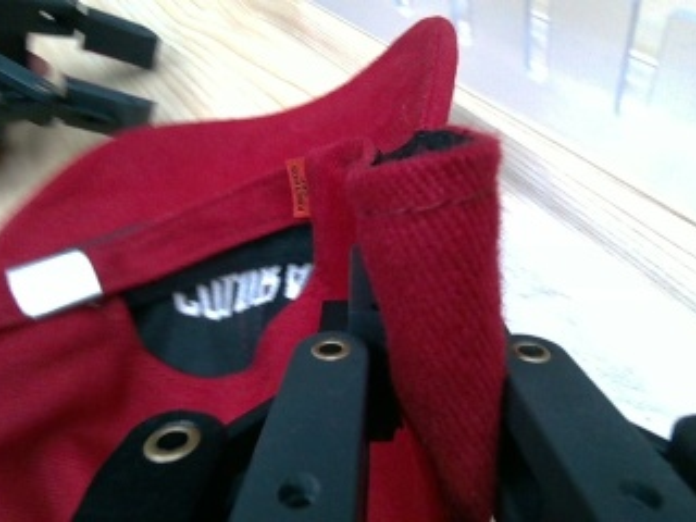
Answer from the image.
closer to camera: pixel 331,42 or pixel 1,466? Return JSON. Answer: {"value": "pixel 1,466"}
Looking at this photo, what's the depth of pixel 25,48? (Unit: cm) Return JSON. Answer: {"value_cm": 22.6}
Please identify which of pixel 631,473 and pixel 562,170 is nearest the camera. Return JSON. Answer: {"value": "pixel 631,473"}
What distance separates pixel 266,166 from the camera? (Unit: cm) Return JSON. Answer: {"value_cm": 22.3}
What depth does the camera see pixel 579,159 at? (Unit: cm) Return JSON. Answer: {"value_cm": 18.6}
